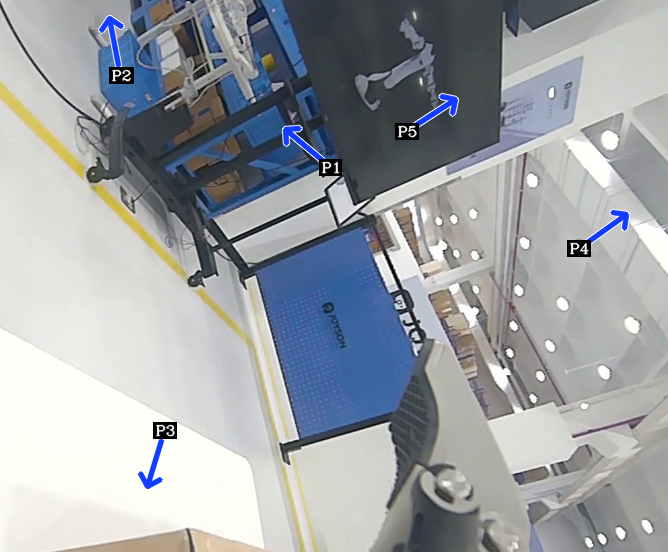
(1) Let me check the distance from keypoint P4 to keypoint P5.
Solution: 3.5m
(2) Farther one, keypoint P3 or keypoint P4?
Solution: Keypoint P4
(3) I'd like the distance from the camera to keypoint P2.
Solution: 3.3m
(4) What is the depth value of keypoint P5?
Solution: 2.6m
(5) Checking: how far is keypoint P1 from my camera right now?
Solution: 2.8m
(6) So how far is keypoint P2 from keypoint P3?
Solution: 3.7m
